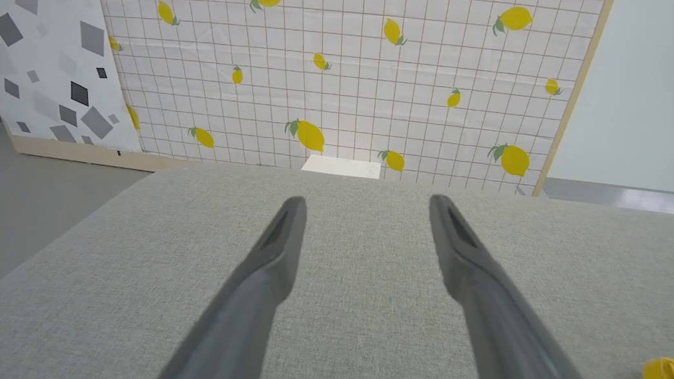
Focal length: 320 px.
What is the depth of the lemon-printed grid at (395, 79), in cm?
86.8
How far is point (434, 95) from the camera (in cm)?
82.6
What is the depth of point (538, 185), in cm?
91.1
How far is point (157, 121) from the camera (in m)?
0.97
